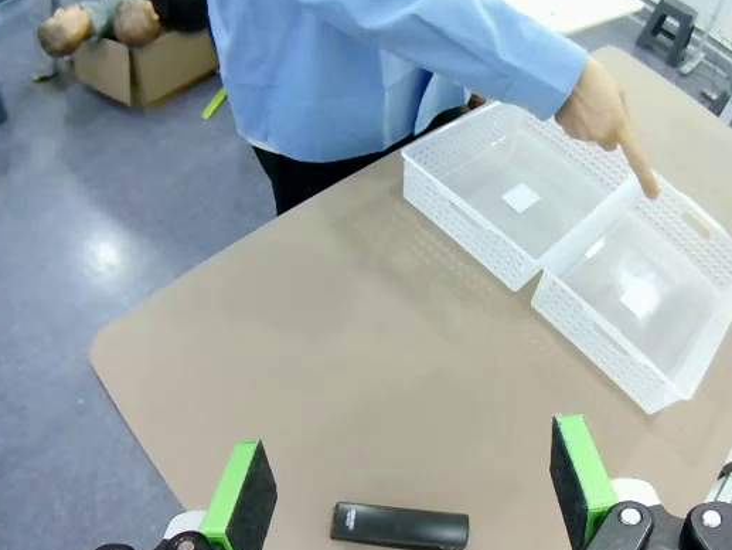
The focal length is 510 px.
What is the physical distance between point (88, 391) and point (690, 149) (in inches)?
65.50

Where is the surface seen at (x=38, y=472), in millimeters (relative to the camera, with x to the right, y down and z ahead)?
(-957, 564, 1208)

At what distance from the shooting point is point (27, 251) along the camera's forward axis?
64.99 inches

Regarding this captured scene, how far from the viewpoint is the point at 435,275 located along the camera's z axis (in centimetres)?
59.3

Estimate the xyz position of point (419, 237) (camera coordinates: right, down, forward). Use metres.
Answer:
(0.066, -0.046, 0.624)

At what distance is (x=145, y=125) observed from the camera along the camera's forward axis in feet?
6.785

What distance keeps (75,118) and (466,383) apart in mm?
2328

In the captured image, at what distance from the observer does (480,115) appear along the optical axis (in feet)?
2.211

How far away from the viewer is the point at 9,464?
1.206 metres

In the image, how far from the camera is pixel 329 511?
1.420 feet

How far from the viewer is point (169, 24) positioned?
1.920m

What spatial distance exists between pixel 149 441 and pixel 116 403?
0.056 m

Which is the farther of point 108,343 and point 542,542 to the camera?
point 108,343

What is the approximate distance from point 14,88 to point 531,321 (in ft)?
9.688

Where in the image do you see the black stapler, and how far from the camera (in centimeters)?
(401,526), 39.1 centimeters

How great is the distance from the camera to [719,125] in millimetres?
896

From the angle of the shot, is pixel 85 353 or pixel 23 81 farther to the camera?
pixel 23 81

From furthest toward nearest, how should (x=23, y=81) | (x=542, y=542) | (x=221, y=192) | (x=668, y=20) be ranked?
(x=668, y=20), (x=23, y=81), (x=221, y=192), (x=542, y=542)
